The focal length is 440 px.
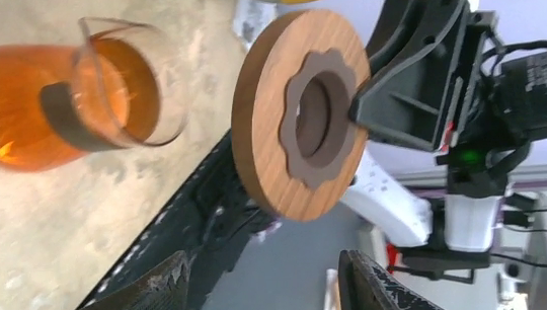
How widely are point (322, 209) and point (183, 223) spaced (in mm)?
268

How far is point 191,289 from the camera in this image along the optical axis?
0.452 metres

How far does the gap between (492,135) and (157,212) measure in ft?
1.043

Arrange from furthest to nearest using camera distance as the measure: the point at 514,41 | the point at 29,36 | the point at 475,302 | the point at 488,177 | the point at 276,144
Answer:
the point at 475,302 → the point at 514,41 → the point at 488,177 → the point at 29,36 → the point at 276,144

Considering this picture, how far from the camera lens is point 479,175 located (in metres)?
0.376

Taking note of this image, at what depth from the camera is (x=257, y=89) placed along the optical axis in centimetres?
17.3

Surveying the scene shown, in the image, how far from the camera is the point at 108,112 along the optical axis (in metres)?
0.253

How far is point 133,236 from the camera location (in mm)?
403

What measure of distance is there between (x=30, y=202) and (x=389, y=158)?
0.622 metres

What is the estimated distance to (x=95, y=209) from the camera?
0.372 m

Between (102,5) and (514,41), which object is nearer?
(102,5)

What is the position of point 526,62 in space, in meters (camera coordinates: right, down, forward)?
(0.188, -0.069, 0.317)

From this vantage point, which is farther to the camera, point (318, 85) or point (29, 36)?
point (29, 36)

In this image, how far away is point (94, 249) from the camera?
36.7cm

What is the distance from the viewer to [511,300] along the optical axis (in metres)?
2.776

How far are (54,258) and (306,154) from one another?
231 millimetres

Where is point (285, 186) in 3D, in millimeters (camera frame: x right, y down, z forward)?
(5, 15, 195)

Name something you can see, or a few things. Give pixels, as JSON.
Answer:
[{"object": "ring", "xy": [300, 115]}]
